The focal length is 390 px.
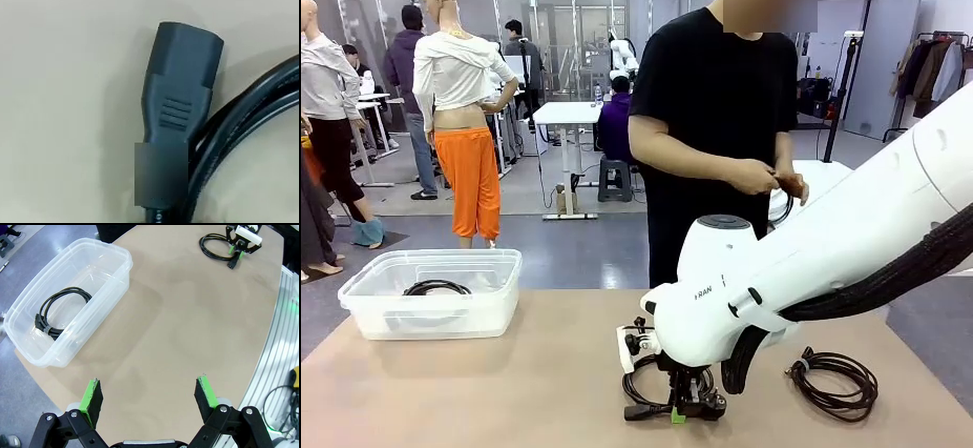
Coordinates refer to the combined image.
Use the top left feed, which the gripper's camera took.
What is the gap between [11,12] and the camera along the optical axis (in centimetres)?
13.6

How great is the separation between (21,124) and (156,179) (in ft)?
0.188

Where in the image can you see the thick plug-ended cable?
(178,83)

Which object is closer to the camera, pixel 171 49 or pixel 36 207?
pixel 171 49

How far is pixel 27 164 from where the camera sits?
146 millimetres

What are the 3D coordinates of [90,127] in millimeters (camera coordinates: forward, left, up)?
(143, 22, -6)

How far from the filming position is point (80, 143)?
0.473ft

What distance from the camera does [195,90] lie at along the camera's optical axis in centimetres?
12.4

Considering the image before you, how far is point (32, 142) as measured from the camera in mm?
144

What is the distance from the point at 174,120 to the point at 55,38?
0.053 metres

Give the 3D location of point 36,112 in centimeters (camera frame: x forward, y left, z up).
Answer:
(14.2, 4.2, 0.0)

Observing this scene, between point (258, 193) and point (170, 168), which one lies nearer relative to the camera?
point (170, 168)

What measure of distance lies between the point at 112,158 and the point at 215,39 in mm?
58

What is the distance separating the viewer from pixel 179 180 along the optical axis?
12.5cm

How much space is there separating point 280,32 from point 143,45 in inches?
1.97

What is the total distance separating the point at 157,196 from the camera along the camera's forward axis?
123mm

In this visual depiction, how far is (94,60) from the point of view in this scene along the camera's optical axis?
13.9 cm
